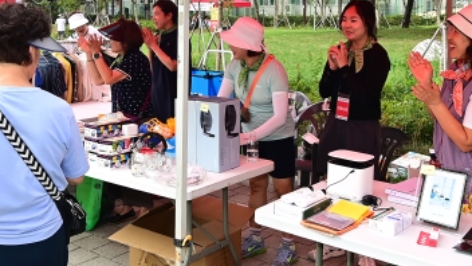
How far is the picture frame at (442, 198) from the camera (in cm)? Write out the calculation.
Endpoints: (445, 169), (435, 225)
Actual size ~ 21.4 cm
Size in pixels = sqrt((445 - 435)**2 + (225 - 169)**2) = 57 px
Focal length ~ 620 px
Distance = focal length * actual size / size in pixels = 620 * 21.4 / 57 = 232.8 cm
